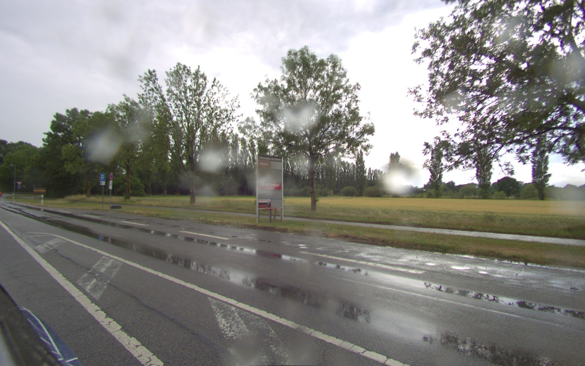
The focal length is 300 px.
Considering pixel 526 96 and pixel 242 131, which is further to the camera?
pixel 242 131

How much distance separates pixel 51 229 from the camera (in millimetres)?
11579

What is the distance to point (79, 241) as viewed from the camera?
8781mm

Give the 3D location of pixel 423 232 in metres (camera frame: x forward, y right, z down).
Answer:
(12.08, 5.40, 1.96)

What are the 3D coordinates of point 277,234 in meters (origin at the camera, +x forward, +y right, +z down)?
(11.85, -0.41, 1.99)

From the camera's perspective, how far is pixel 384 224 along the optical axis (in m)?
16.2

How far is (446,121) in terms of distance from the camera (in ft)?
43.9

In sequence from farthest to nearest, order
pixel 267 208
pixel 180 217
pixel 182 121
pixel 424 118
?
pixel 182 121 > pixel 180 217 > pixel 267 208 > pixel 424 118

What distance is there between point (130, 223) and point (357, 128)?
15.5 m

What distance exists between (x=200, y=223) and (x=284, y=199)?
16.0 feet

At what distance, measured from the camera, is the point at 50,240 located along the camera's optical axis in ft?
29.3

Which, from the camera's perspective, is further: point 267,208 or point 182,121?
point 182,121

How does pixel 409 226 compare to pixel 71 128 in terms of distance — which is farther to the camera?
pixel 71 128

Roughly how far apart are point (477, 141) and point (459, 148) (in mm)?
982

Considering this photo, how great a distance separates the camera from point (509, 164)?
50.0 feet

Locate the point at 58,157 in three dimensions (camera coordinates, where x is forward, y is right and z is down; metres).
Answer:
(44.53, -33.53, -3.50)

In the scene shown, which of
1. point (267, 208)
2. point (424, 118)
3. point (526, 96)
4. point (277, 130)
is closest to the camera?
point (526, 96)

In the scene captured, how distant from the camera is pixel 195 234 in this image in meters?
11.0

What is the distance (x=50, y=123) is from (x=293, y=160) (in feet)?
137

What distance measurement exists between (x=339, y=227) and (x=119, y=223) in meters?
10.3

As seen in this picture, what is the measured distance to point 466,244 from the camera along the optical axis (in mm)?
9440

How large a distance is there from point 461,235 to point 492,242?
143cm

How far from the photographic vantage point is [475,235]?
12.1 m
